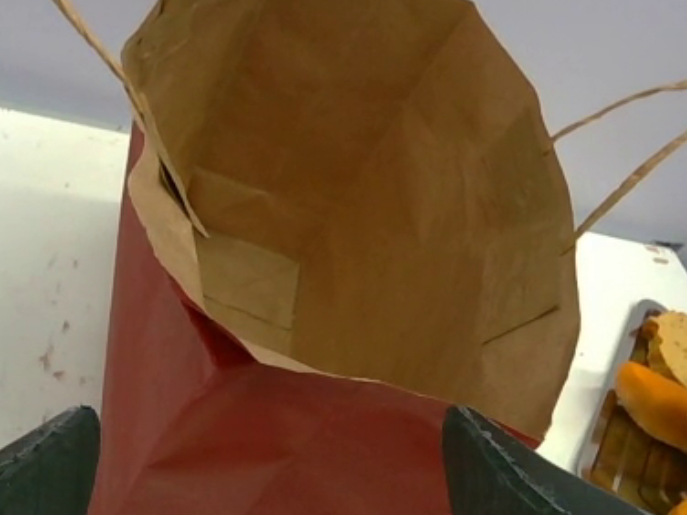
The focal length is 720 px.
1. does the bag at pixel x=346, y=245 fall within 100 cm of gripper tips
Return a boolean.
True
